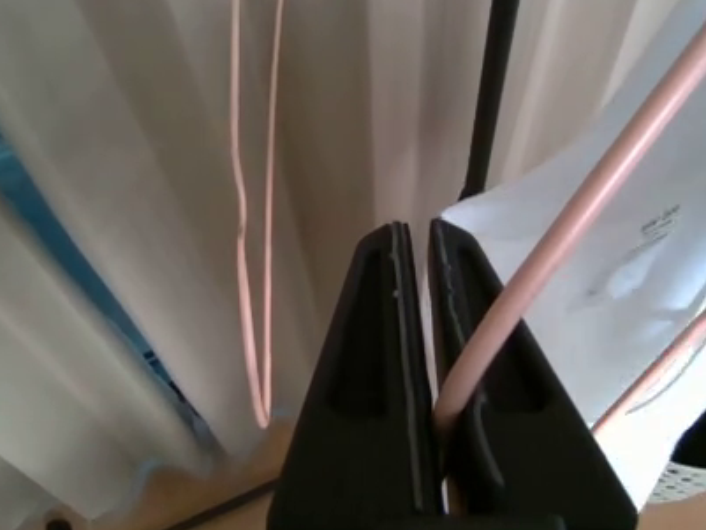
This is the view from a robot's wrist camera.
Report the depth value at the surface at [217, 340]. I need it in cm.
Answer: 95.2 centimeters.
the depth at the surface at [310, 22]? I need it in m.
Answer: 0.570 meters.
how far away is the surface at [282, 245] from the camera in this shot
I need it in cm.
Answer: 80.9 centimeters.
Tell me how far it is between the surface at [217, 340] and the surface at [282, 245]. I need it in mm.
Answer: 244 millimeters.
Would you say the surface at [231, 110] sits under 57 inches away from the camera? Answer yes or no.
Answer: Yes.
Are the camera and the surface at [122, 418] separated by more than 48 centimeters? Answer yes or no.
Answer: Yes.
